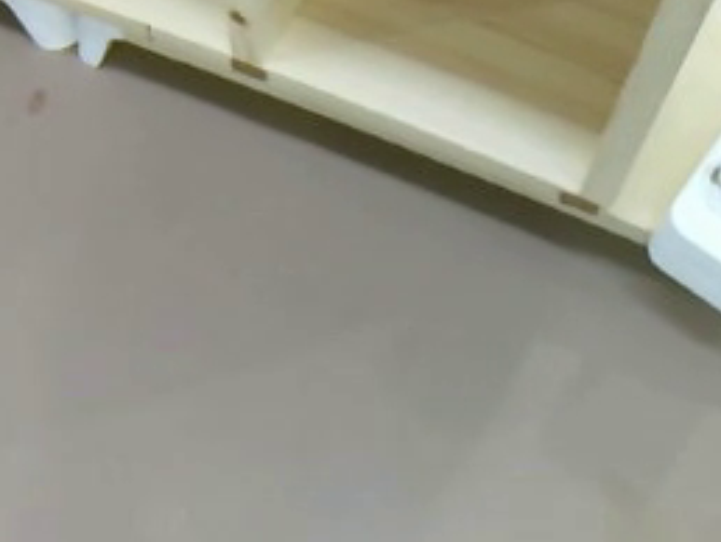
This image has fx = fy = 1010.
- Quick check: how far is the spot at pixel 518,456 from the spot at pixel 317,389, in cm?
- Around 11.2 cm, point to point.
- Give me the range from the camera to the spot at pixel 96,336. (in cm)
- The spot at pixel 96,336 sits about 54.8 cm away.
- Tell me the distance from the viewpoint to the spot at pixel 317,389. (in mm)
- Roughly 536 mm.
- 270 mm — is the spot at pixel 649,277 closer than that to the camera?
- no
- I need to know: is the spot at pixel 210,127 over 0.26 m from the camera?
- yes
